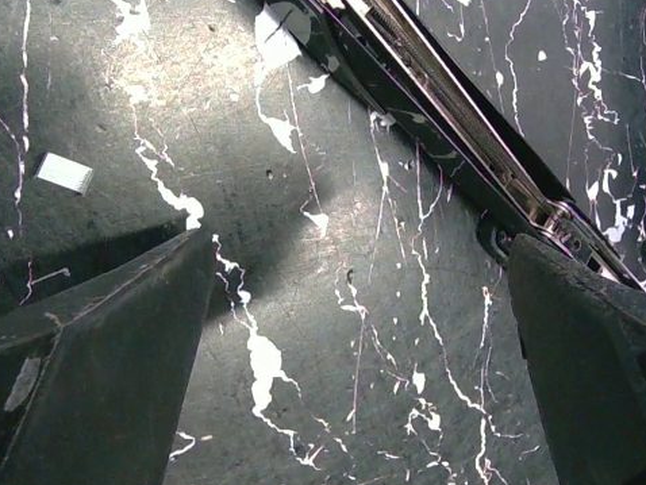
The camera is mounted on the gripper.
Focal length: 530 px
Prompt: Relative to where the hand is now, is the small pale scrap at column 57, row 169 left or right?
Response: left

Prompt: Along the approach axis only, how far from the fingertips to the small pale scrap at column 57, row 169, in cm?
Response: 1.1 cm

